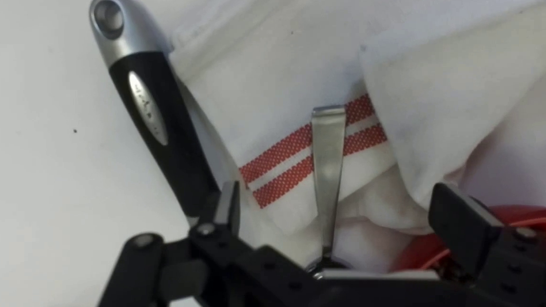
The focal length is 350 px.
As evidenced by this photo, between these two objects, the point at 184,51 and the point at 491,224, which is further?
the point at 184,51

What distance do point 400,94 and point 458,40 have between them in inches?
1.10

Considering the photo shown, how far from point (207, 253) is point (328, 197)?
8.8 cm

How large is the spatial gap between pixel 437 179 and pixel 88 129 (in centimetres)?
18.6

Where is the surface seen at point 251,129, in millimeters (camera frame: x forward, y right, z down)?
(169, -10, -12)

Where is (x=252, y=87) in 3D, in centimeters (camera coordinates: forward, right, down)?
(16.5, -1.0, -3.1)

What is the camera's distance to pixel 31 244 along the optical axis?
0.227m

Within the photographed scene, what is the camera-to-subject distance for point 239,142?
172 mm

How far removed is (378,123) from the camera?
0.156 m

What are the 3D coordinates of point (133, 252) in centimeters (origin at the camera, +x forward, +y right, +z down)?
(9.9, -4.0, 2.8)

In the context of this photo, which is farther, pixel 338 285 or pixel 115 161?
pixel 115 161

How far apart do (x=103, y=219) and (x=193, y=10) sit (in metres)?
0.140

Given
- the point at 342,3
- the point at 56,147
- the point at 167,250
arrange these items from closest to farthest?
the point at 167,250, the point at 342,3, the point at 56,147

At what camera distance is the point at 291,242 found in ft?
0.742

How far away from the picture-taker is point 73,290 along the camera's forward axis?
24.1cm

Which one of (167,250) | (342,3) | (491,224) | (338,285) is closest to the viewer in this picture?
(338,285)

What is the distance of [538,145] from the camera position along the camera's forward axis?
0.659ft

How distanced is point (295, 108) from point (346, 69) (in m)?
0.029

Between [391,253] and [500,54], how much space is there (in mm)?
136

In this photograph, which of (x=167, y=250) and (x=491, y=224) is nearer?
(x=167, y=250)

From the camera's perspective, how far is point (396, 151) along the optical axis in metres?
0.156

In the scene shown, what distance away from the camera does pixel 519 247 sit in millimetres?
112

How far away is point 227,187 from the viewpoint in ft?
0.476
